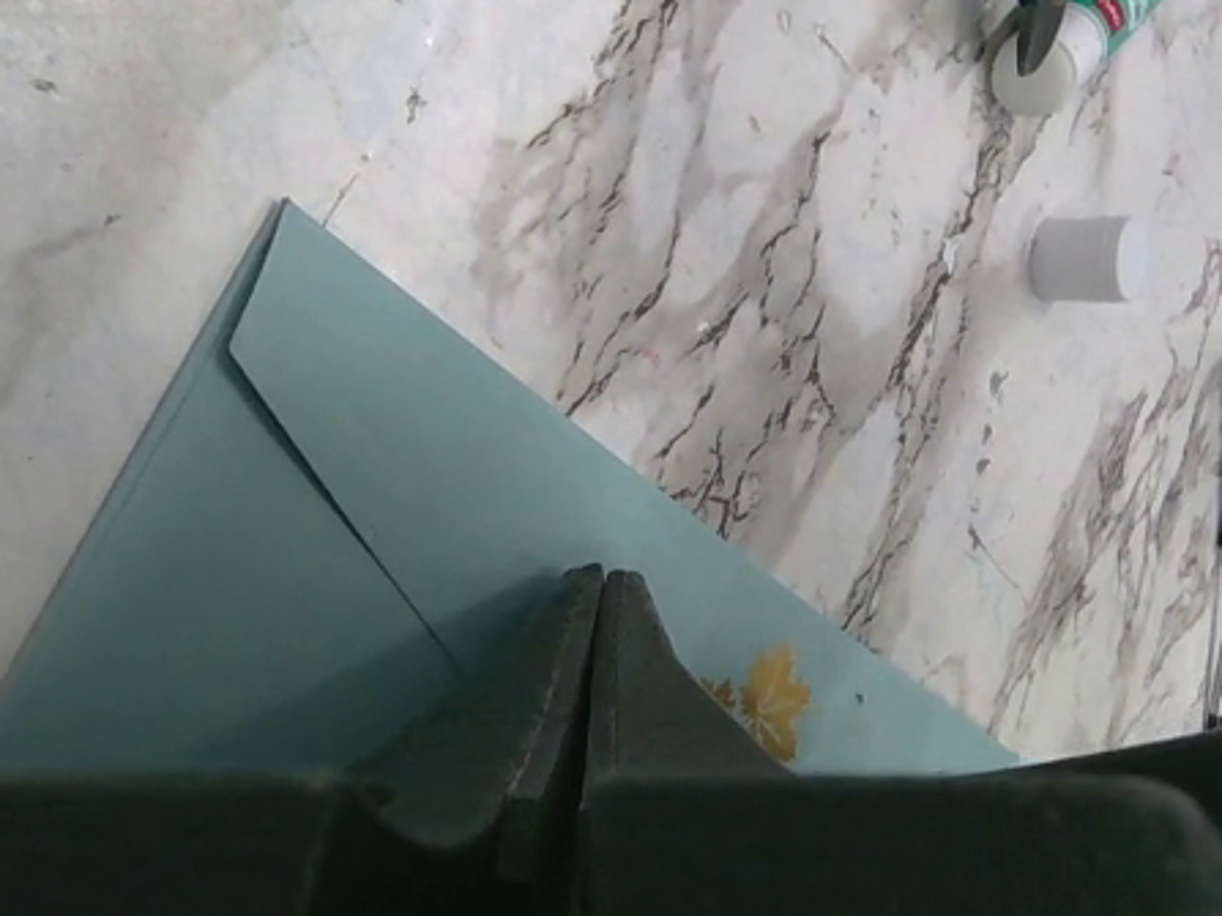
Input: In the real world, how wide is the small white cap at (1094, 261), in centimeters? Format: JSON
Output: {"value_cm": 1.9}
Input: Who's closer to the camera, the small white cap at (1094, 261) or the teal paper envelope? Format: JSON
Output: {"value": "teal paper envelope"}
